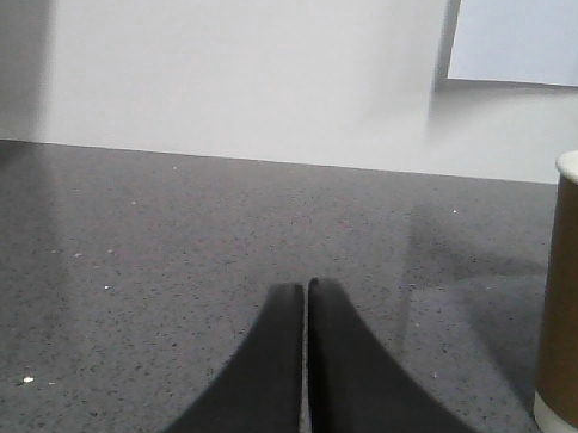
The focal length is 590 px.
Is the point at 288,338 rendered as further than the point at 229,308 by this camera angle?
No

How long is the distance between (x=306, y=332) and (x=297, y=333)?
0.042ft

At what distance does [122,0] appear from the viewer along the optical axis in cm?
62.8

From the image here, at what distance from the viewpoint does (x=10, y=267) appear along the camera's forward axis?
1.300 ft

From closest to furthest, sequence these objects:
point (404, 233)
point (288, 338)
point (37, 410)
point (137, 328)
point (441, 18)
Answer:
point (288, 338), point (37, 410), point (137, 328), point (404, 233), point (441, 18)

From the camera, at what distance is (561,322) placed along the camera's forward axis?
0.264m

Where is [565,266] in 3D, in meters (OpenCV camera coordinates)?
(0.119, 0.022, 0.255)

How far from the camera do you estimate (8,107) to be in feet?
2.197

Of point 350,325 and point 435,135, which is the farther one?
point 435,135

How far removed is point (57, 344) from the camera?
32.6 centimetres

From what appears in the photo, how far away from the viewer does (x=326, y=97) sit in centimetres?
67.2

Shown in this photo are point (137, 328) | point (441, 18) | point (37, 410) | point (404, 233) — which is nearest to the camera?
point (37, 410)

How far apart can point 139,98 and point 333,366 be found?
2.066ft

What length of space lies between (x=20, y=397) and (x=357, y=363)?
246 millimetres

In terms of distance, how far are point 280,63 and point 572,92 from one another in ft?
1.128

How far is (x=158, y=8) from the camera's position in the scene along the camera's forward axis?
632mm

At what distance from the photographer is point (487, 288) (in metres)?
0.415

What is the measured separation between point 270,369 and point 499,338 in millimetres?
308

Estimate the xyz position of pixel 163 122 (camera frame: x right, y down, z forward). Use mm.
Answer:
(-146, -110, 681)

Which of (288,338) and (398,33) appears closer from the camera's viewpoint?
(288,338)

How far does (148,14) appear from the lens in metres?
0.634

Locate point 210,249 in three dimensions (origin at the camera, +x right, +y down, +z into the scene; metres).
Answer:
(-0.058, 0.025, 0.443)

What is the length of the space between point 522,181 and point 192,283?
15.82 inches
